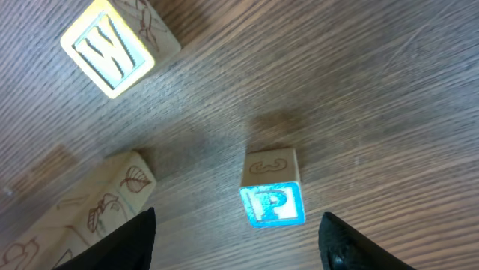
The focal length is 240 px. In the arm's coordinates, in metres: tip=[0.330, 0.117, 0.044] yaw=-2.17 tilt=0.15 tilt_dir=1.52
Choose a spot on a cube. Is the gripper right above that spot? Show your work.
Cube: pixel (270, 190)
Spot straight below the gripper: (247, 159)
Gap right in the picture ≈ 0.013 m
Gap up in the picture ≈ -0.005 m
Picture right, in the arm's axes = (cos(yaw), sin(yaw)) = (cos(-2.17), sin(-2.17)) = (-0.564, -0.826)
Picture up, in the arm's axes = (-sin(yaw), cos(yaw)) = (0.826, -0.564)
Move = gap right · picture right + gap up · picture up = 0.013 · (-0.564, -0.826) + (-0.005) · (0.826, -0.564) = (-0.011, -0.008) m
Goal = tip + move = (0.330, 0.117) + (-0.011, -0.008) = (0.319, 0.109) m
Length of the move = √((-0.011)² + (-0.008)²) = 0.014 m
Lined up (within 0.02 m)? 0.014 < 0.02, so yes
